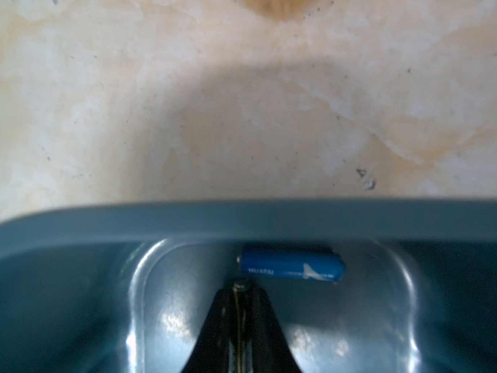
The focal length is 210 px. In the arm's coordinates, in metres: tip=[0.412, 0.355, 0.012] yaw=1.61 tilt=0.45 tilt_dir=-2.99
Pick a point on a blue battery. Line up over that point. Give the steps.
Blue battery: at (290, 266)
Going straight down, the gripper lands at: (242, 304)
Gap right in the image ≈ 0.019 m
Gap up in the image ≈ 0.020 m
Image right, in the arm's axes = (cos(yaw), sin(yaw)) = (cos(1.61), sin(1.61)) = (-0.039, 0.999)
Image up, in the arm's axes = (-sin(yaw), cos(yaw)) = (-0.999, -0.039)
Move = gap right * image right + gap up * image up = 0.019 * (-0.039, 0.999) + 0.020 * (-0.999, -0.039) = (-0.021, 0.018) m
Goal = tip + move = (0.412, 0.355) + (-0.021, 0.018) = (0.391, 0.373) m
Distance to move = sqrt((-0.021)^2 + 0.018^2) = 0.028 m
Already lined up (within 0.02 m)? 0.028 >= 0.02, so no
